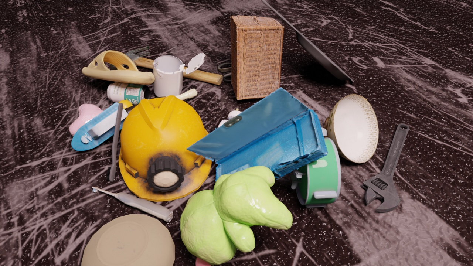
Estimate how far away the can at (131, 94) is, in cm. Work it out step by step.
Edge pixels: (107, 91), (150, 96)
Physical size across the view: about 11.4 cm
Size in pixels = sqrt((150 - 107)^2 + (96 - 91)^2) = 43 px
Focal length: about 340 px
Depth = focal length * physical size / size in pixels = 340 * 11.4 / 43 = 90.1 cm
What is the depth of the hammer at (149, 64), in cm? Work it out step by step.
Edge pixels: (125, 52), (222, 76)
Physical size across the view: about 29.0 cm
Size in pixels = sqrt((222 - 125)^2 + (76 - 52)^2) = 100 px
Depth = focal length * physical size / size in pixels = 340 * 29.0 / 100 = 98.6 cm
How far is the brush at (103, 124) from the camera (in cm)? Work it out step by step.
Edge pixels: (72, 148), (126, 110)
Physical size across the view: about 14.5 cm
Size in pixels = sqrt((126 - 72)^2 + (148 - 110)^2) = 66 px
Depth = focal length * physical size / size in pixels = 340 * 14.5 / 66 = 74.7 cm
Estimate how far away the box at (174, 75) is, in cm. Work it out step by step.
Edge pixels: (153, 61), (204, 61)
Physical size across the view: about 13.0 cm
Size in pixels = 204 - 153 = 51 px
Depth = focal length * physical size / size in pixels = 340 * 13.0 / 51 = 86.7 cm
